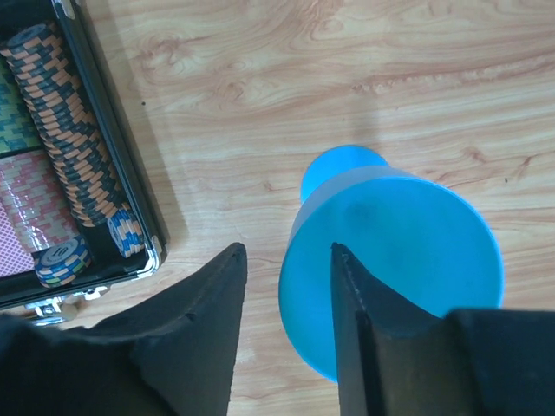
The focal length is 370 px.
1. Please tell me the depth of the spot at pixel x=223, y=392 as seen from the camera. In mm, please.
111 mm
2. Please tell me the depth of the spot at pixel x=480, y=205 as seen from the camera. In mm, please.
283 mm
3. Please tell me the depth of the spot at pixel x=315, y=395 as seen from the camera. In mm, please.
340 mm
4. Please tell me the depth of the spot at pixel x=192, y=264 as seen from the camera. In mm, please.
318 mm
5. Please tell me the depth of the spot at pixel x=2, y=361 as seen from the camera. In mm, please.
36 mm
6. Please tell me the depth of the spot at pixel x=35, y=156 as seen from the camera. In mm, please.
268 mm
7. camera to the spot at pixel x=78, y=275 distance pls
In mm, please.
285 mm
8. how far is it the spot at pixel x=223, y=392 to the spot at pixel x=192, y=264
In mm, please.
215 mm
